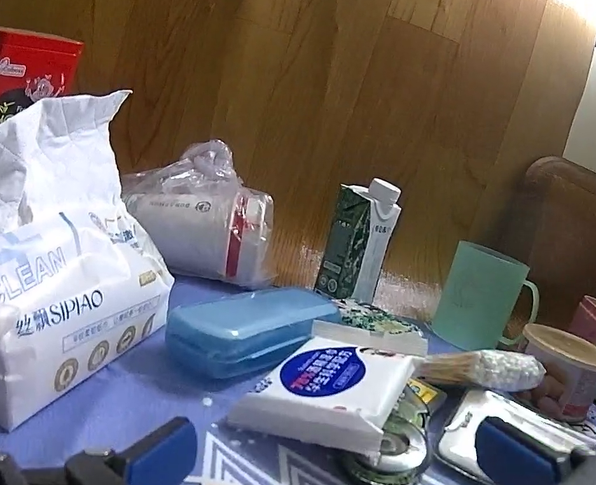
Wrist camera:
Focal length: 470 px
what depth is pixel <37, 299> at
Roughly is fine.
18 cm
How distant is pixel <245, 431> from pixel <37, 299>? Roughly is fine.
12 cm
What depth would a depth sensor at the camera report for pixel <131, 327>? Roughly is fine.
25 cm
